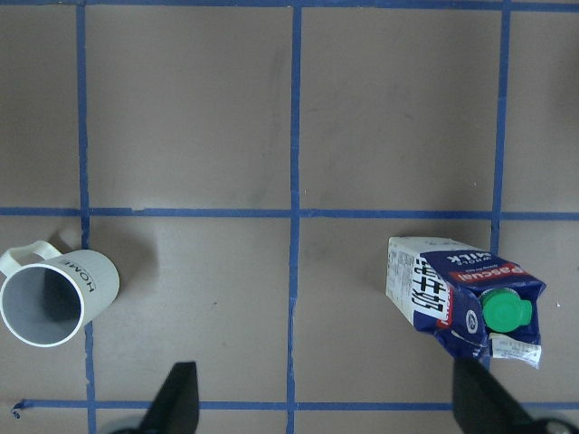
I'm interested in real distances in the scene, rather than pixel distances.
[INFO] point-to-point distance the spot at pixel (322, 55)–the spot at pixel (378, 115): 4 inches
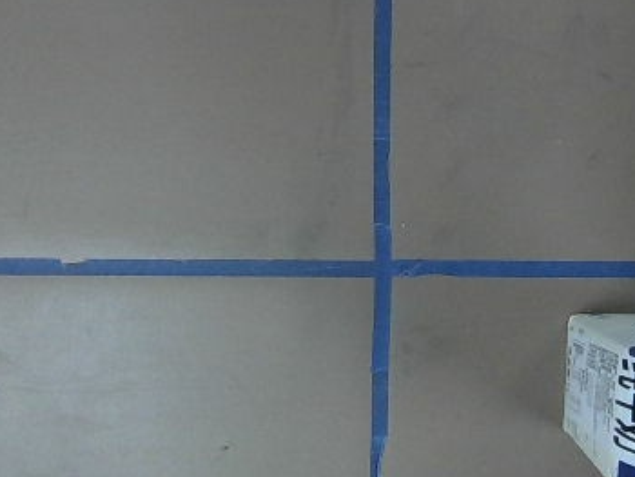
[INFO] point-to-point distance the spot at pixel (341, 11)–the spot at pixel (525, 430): 11 inches
